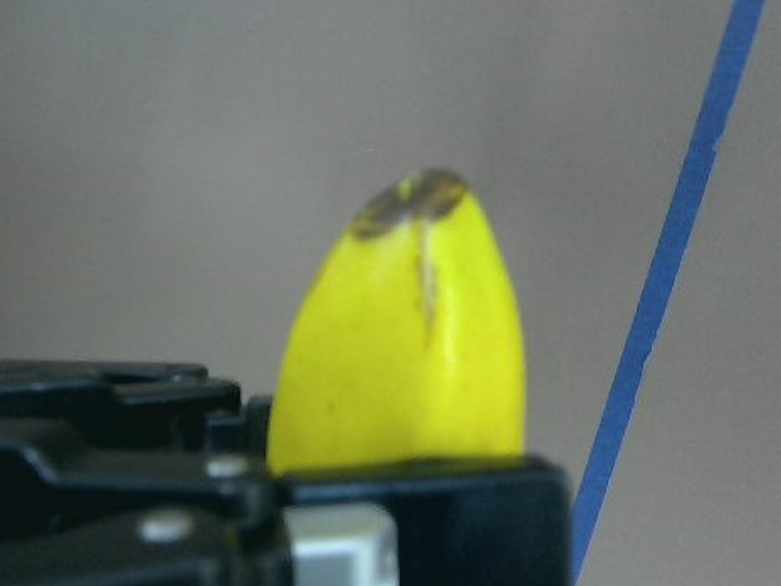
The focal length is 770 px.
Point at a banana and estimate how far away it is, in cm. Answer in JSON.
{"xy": [403, 360], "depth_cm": 11.2}
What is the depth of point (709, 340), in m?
0.291
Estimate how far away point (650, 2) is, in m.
0.294
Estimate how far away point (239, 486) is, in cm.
9.3
